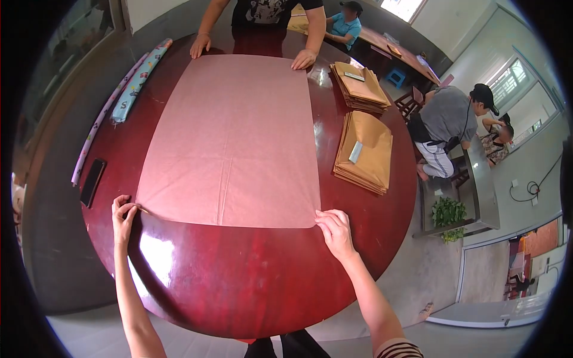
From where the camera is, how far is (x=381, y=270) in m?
0.437

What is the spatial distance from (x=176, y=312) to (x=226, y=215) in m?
0.287

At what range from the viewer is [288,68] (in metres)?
0.670

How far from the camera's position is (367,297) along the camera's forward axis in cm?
32.9

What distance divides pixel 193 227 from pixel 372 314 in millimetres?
452

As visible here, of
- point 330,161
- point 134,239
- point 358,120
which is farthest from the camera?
point 358,120

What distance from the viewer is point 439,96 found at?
856mm

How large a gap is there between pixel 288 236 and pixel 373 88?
2.207 ft

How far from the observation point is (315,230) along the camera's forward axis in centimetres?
43.9

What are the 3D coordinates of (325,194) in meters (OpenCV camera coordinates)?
(0.083, 0.035, 0.487)

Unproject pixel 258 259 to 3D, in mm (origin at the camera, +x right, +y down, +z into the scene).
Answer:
(-82, 179, 389)

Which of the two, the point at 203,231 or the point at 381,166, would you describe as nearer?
the point at 203,231

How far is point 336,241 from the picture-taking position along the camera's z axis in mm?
399

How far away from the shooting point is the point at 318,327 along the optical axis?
107.6cm

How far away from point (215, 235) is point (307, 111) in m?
0.460

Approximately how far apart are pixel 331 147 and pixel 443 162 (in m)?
1.175

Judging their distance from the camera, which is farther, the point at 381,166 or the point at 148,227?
the point at 381,166

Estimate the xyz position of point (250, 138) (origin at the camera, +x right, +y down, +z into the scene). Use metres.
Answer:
(-0.122, -0.121, 0.498)

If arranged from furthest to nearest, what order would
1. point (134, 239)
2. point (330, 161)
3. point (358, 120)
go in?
1. point (358, 120)
2. point (330, 161)
3. point (134, 239)

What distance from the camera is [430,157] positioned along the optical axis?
1107 millimetres

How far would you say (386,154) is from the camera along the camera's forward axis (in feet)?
1.849

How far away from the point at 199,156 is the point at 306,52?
0.603m
